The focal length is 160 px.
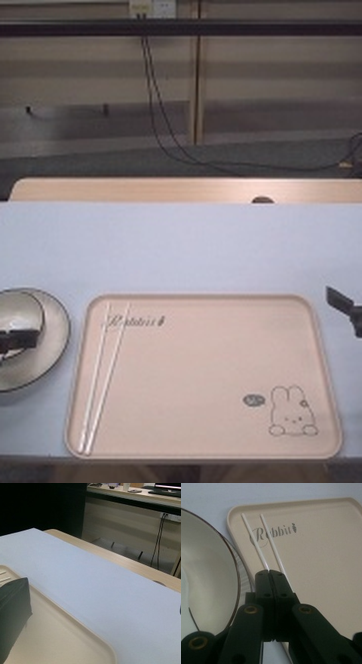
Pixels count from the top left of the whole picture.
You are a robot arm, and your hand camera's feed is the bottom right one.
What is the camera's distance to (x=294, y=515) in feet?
0.99

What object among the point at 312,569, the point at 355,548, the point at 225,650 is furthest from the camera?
the point at 355,548

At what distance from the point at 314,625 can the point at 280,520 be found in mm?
242

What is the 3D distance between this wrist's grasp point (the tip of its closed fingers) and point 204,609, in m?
0.09

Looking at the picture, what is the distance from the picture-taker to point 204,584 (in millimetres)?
165

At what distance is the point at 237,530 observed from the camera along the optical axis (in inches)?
8.92

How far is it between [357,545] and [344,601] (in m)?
0.15

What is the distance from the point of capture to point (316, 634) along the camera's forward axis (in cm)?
5.9

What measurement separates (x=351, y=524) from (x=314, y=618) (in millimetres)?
390

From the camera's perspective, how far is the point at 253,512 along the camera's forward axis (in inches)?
10.05

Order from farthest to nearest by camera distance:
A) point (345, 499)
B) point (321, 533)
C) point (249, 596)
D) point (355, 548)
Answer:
point (345, 499)
point (355, 548)
point (321, 533)
point (249, 596)

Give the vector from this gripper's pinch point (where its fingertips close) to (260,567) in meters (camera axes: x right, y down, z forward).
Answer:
(-0.012, -0.016, 0.110)

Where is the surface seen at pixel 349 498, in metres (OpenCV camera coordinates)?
(0.190, -0.185, 0.424)

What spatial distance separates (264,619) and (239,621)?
1.3 centimetres

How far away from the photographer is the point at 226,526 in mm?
217

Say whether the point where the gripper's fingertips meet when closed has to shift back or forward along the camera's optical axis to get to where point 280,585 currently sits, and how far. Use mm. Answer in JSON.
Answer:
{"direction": "back", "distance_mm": 22}

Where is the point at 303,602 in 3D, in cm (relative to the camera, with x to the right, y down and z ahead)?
(4.5, 4.1, 23.9)

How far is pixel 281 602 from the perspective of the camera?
79 mm

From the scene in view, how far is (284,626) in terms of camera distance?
0.267 feet

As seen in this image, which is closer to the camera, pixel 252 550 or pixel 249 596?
pixel 249 596

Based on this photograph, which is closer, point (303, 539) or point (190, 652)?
point (190, 652)

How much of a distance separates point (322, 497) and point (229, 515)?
0.840 feet

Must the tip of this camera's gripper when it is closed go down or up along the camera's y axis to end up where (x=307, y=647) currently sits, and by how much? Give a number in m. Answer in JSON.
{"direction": "down", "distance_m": 0.018}

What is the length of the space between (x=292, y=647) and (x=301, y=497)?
13.07 inches

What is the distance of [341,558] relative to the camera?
32.4 centimetres

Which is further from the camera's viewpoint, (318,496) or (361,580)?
(318,496)

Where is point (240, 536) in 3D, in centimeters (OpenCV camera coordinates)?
(-4.3, -5.2, 22.7)
